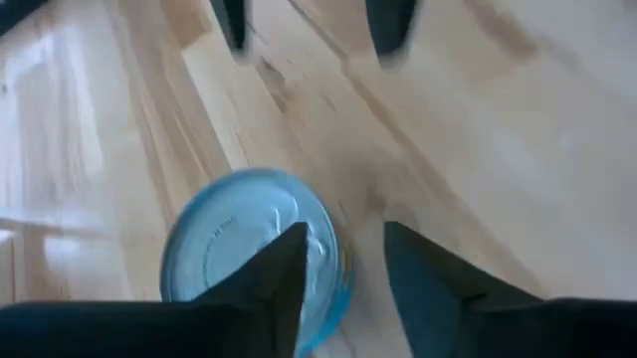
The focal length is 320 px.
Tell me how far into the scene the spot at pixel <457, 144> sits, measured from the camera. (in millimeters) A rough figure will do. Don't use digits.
one hundred fifty-nine millimetres

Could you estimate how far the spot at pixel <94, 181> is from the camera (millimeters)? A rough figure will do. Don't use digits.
two hundred thirty-one millimetres

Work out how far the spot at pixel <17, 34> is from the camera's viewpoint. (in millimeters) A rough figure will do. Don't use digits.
three hundred forty-three millimetres

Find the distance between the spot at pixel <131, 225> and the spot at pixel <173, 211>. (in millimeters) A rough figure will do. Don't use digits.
thirty-two millimetres

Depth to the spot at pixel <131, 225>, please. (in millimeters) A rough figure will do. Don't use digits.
two hundred six millimetres

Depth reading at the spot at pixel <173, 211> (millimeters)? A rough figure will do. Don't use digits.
one hundred ninety-nine millimetres

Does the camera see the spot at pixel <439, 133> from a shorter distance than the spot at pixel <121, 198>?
yes

